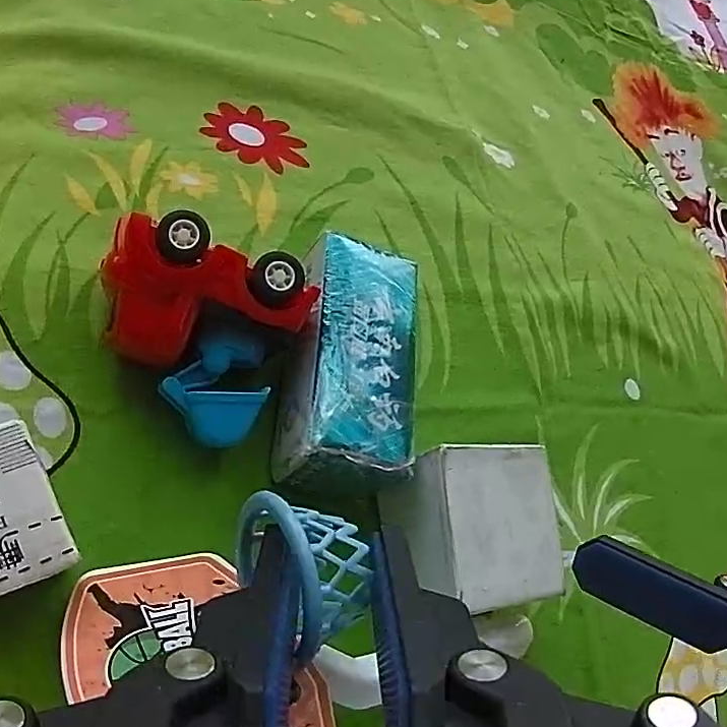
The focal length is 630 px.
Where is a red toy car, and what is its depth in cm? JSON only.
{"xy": [167, 275], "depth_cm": 14.4}
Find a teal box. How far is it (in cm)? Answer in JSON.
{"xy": [348, 388], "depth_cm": 15.8}
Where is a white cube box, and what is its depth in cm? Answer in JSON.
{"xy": [472, 512], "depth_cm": 15.0}
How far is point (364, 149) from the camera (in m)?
0.238
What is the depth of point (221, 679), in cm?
7.8
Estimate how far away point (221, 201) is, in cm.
19.6
